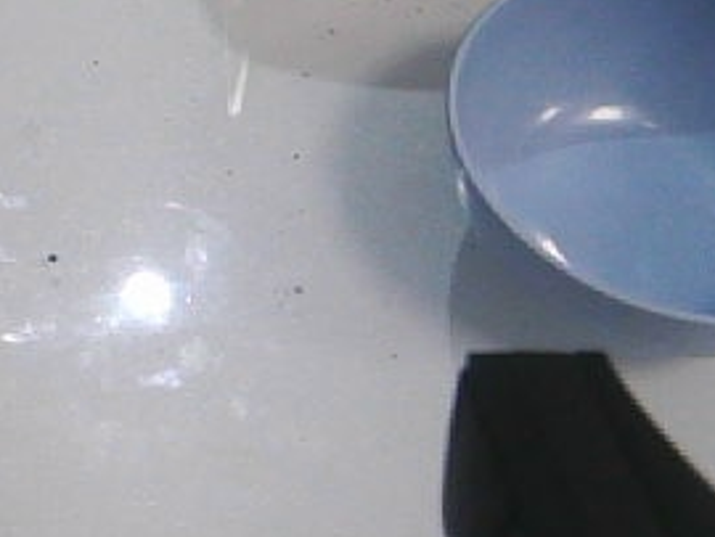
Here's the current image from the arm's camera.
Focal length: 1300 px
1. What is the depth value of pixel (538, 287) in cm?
37.8
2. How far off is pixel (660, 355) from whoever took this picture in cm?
40.9
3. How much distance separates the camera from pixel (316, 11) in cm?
47.3
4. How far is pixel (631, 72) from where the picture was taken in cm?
44.3
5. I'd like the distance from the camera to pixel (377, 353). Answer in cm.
39.8
